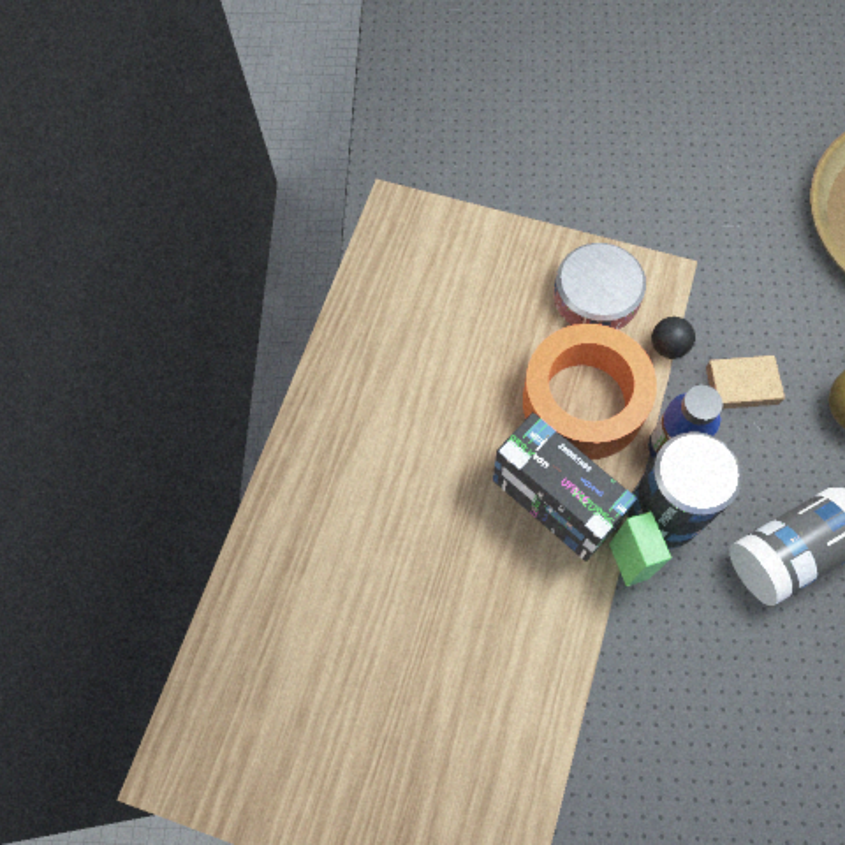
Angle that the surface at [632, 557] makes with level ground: 89°
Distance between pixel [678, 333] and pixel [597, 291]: 3.3 in
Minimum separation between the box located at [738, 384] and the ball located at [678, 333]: 0.8 in
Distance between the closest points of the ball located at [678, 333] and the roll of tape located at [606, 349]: 0.9 in
